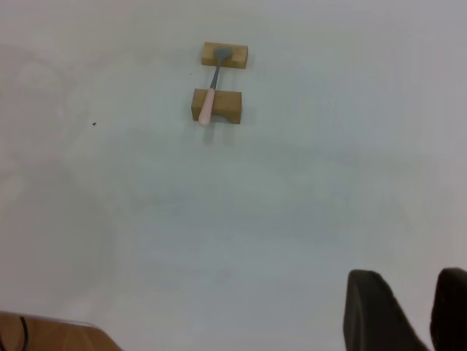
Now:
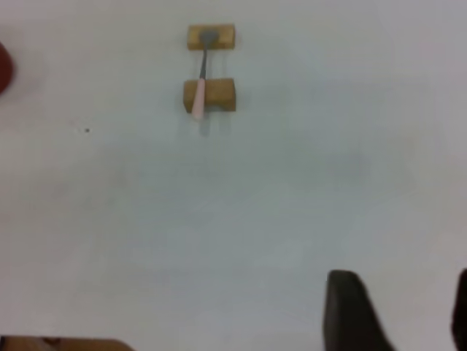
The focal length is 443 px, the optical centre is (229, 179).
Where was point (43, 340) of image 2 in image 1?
[18, 321]
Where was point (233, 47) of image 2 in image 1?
[244, 67]
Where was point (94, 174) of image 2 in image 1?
[95, 165]
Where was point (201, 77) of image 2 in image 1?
[211, 87]
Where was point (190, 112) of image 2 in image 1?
[196, 118]
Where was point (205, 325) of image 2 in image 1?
[186, 323]
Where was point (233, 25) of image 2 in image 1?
[246, 47]
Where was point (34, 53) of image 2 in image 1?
[54, 49]
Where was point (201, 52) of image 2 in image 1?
[214, 67]
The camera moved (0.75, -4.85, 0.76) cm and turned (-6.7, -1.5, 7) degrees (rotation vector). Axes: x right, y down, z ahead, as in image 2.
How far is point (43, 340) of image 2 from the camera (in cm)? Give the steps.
Match in image 1: (18, 321)
Lens distortion: small
Without the rotation = (18, 321) rotated by (6.7, 1.5, -7) degrees = (53, 287)
Disparity in y = 287 - 340 = -53 px
Pixels from centre = 287 - 179 = 108 px
Depth = (focal length * move down - pixels from centre * move ahead) / disparity = (443 * (-4.85) - 108 * 0.76) / (-53) = (-2148.55 - 82.08) / (-53) = -2230.63 / (-53) = 42.1 cm
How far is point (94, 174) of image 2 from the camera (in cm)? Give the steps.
Match in image 1: (95, 165)
Lens distortion: small
Without the rotation = (95, 165) rotated by (6.7, 1.5, -7) degrees = (103, 129)
Disparity in y = 129 - 174 = -45 px
Pixels from centre = 129 - 179 = -50 px
Depth = (focal length * move down - pixels from centre * move ahead) / disparity = (443 * (-4.85) - (-50) * 0.76) / (-45) = (-2148.55 - (-38)) / (-45) = -2110.55 / (-45) = 46.9 cm
